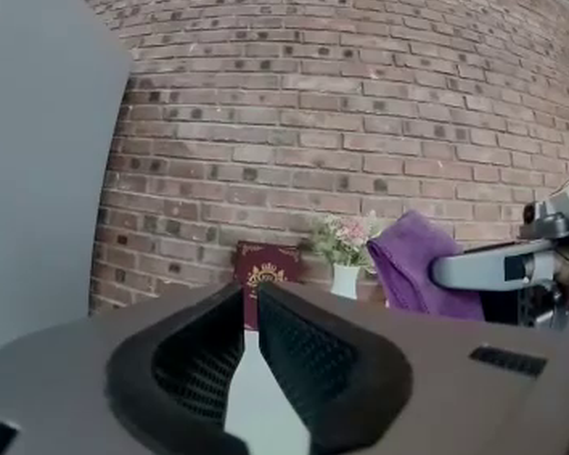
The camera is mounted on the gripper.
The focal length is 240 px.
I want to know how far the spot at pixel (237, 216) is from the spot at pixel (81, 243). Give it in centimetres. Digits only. 44.1
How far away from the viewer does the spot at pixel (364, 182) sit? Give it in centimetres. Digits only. 66.5
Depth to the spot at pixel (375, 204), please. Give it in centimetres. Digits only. 66.9
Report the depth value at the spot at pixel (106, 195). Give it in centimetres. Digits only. 65.1
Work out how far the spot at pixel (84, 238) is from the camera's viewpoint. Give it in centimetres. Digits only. 54.3
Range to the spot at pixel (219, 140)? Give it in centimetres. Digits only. 65.0
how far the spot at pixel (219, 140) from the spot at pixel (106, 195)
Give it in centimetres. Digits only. 41.4
